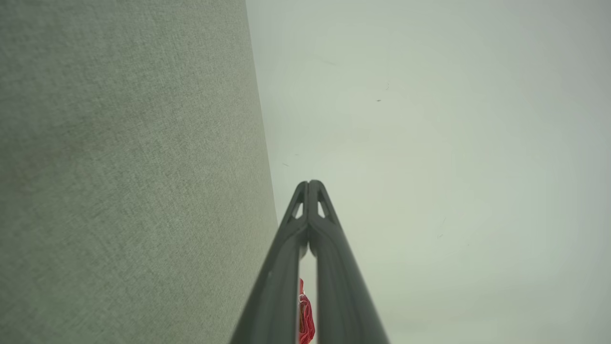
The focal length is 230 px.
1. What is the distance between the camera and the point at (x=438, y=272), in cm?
Estimated at 70.2 cm.
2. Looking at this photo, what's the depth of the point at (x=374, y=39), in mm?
It's roughly 434 mm from the lens.
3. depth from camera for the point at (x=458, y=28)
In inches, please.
16.2 in.
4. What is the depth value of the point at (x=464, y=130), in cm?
Close to 48.5 cm.
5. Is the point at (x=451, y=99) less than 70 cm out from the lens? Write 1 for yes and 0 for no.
1
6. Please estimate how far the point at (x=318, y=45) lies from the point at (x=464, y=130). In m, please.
My estimate is 0.355 m.
